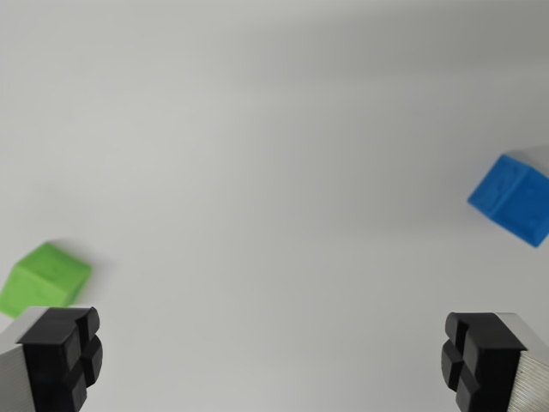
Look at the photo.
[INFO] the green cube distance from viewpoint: 409 mm
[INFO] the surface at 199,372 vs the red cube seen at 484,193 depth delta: Not in frame
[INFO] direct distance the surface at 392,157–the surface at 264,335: 232 mm
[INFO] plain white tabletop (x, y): 274,172
